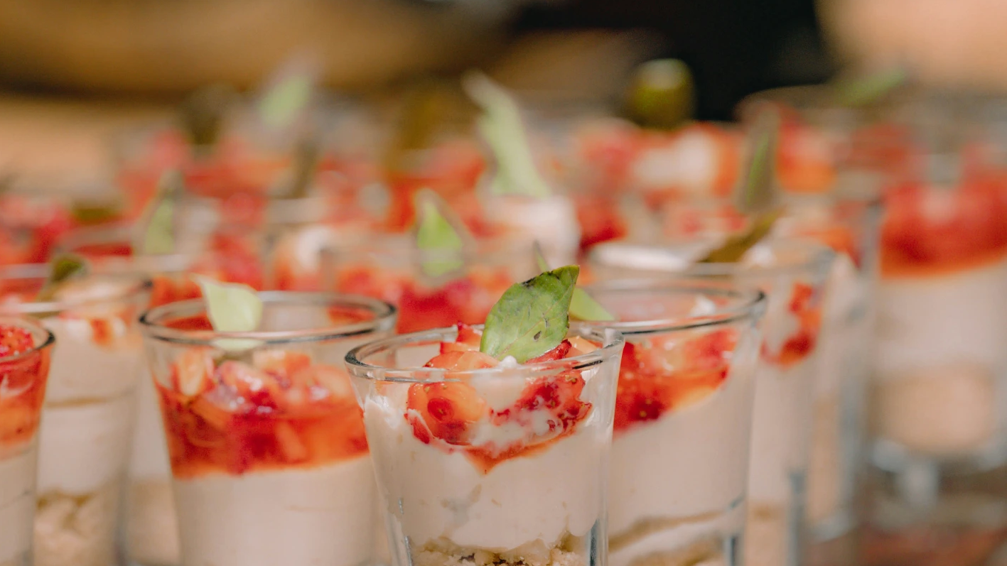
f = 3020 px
State how much farther from the camera pixel [890, 366] is than pixel [426, 466].
Options: 25 centimetres | 50 centimetres
25 centimetres
If I drew a straight line from the glass rim at pixel [436, 373] to pixel [890, 366], how long would it be?
Options: 30 centimetres | 62 centimetres | 127 centimetres
30 centimetres
Along the viewing direction, how far away is the glass rim at pixel [436, 373]?
Options: 124 centimetres | 273 centimetres | 600 centimetres | 56 centimetres
56 centimetres
So how far away from us is pixel [71, 442] in this picture?
Options: 67 centimetres | 16 centimetres | 8 centimetres | 33 centimetres
67 centimetres
Report the depth value at pixel [964, 388].
Options: 44 centimetres | 82 centimetres
82 centimetres
In the actual world, pixel [426, 466] is how far from pixel [964, 388]?
Options: 277 centimetres | 63 centimetres | 132 centimetres | 30 centimetres
30 centimetres
